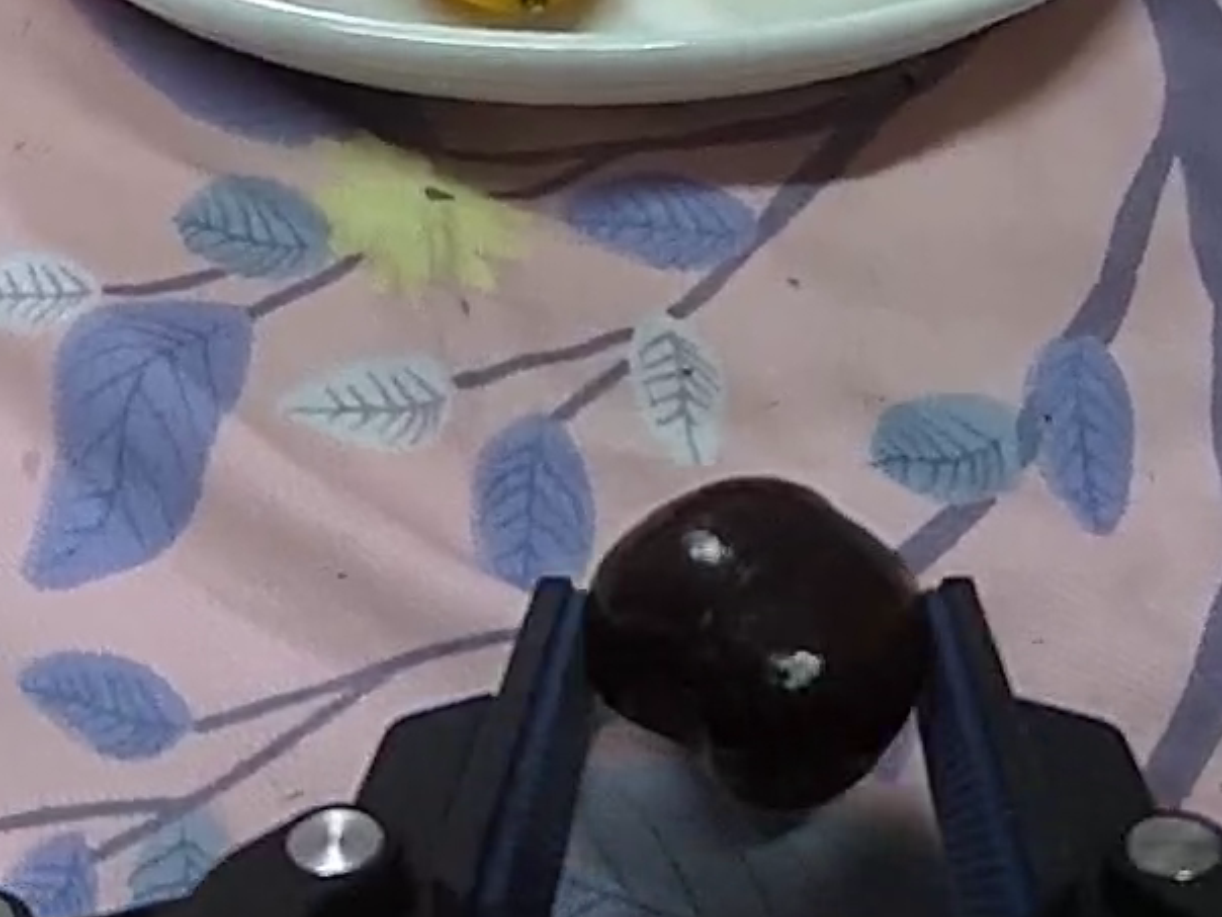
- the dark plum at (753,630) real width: 32 mm.
